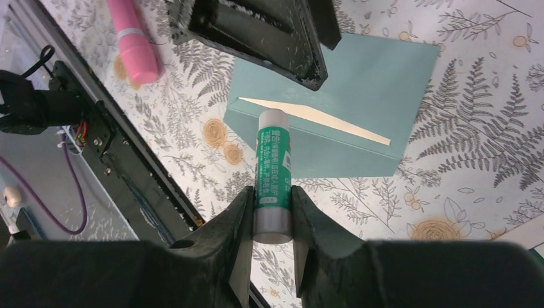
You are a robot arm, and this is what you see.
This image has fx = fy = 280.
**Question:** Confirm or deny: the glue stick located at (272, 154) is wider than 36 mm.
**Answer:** Nope.

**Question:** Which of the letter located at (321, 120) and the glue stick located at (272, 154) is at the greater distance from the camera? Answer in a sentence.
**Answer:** The letter, it's more distant.

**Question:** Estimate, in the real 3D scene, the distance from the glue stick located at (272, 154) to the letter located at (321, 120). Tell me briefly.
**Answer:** About 180 mm.

